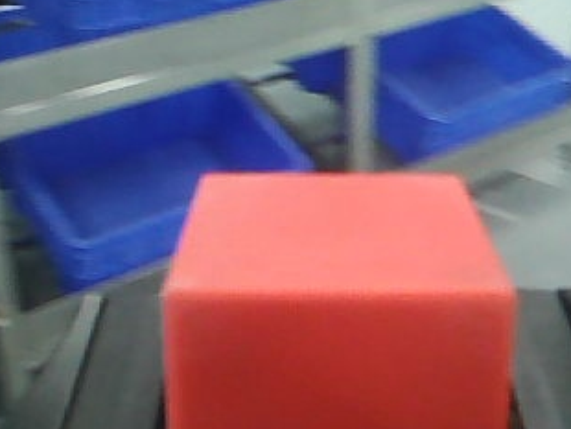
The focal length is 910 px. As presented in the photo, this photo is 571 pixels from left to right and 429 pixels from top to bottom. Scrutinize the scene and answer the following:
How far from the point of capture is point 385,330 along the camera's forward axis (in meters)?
0.089

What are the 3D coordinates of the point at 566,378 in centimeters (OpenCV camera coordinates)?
(2.9, 1.7, 9.6)

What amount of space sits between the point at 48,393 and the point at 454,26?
1.978 m

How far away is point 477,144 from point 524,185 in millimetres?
248

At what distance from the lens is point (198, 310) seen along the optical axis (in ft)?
0.288

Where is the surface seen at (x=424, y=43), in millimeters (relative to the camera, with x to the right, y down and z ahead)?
(304, -374, 1964)

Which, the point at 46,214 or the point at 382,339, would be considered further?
the point at 46,214

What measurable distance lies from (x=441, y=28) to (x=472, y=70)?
0.406 feet

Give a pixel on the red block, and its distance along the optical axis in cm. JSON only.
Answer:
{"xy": [336, 341], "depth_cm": 8.9}

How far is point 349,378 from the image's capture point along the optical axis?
0.091 metres

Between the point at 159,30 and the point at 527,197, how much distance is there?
1.015 meters

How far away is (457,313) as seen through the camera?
8.9 centimetres

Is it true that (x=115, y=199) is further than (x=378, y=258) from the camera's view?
Yes

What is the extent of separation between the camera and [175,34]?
1257mm

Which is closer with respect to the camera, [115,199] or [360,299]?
[360,299]

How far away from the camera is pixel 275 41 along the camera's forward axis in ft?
4.508

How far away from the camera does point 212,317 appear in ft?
0.289

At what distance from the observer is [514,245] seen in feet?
5.973
